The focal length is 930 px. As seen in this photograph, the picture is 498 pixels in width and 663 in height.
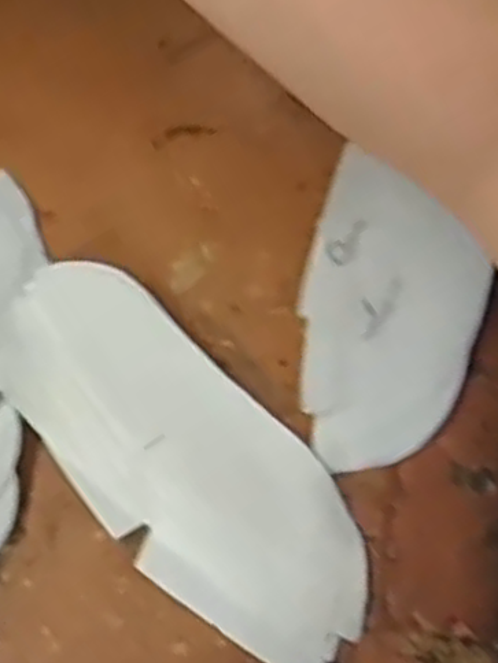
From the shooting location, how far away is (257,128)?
0.510 meters

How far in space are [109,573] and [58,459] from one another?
0.059 m

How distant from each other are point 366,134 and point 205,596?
0.729 feet

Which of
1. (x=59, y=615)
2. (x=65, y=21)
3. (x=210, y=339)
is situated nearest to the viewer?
(x=59, y=615)

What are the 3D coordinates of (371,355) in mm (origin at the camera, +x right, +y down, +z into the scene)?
(60, 12, 454)

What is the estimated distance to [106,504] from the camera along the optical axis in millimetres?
438

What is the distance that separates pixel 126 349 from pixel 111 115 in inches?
5.65

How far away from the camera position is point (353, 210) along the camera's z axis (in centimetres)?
47.6

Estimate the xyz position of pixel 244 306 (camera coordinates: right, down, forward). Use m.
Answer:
(-0.002, -0.013, 0.483)

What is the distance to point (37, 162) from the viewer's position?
50.9 cm

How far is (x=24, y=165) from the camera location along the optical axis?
20.01 inches

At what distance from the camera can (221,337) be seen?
1.569ft

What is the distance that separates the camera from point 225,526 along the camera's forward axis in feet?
1.426

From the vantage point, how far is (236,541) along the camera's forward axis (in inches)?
17.06

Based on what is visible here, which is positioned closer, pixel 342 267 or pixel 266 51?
pixel 266 51

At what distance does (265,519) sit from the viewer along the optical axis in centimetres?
43.6

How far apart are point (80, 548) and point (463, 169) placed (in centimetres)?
24.6

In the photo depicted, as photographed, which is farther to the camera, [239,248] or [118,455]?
[239,248]

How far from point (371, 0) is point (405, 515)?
9.05 inches

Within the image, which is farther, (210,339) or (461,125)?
(210,339)

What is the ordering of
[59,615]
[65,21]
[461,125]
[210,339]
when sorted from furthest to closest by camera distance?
[65,21] → [210,339] → [59,615] → [461,125]

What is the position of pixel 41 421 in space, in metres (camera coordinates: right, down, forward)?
(-0.100, 0.043, 0.446)

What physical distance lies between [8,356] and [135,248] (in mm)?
88
